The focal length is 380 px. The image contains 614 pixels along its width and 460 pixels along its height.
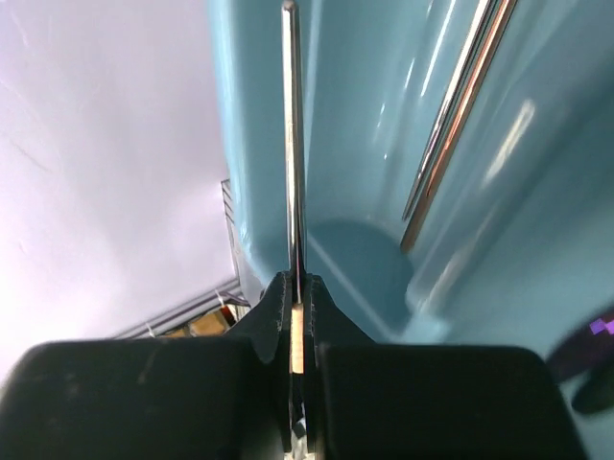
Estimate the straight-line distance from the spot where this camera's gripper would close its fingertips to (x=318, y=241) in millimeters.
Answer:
114

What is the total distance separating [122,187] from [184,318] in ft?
1.201

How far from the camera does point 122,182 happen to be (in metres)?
0.498

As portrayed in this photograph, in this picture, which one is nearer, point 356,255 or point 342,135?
point 342,135

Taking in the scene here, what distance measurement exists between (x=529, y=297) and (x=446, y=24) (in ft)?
0.422

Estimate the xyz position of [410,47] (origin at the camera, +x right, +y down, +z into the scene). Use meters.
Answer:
(0.048, -0.086, 0.176)

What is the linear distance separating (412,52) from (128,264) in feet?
1.869

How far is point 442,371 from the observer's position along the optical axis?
32mm

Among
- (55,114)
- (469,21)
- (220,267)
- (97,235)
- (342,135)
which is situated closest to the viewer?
(469,21)

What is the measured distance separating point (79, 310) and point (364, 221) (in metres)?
0.566

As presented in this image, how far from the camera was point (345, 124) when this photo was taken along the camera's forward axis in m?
0.209

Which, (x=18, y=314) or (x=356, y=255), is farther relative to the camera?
(x=18, y=314)

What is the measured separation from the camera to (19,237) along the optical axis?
468 mm

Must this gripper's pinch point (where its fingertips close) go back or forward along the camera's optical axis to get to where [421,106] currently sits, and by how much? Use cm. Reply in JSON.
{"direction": "forward", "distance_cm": 3.6}

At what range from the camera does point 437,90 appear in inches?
6.83

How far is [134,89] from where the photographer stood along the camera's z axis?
42.1cm

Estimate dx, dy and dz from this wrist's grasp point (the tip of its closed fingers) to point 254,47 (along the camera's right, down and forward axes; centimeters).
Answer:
(-2.0, -9.4, 0.6)

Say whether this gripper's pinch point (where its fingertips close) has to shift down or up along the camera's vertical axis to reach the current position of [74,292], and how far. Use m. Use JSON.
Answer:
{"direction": "down", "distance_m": 0.081}

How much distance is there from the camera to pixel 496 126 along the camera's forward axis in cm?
15.6

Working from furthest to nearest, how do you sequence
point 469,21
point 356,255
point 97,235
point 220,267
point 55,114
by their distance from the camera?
point 220,267
point 97,235
point 55,114
point 356,255
point 469,21

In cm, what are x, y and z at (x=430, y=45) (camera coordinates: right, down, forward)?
(5.4, -8.2, 16.6)

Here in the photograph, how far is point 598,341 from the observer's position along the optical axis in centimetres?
15.6

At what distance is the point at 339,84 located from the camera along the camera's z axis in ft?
0.618

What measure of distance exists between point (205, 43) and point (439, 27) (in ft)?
1.133

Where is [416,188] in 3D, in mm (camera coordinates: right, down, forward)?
(61, -23, 213)

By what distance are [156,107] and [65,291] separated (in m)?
0.333
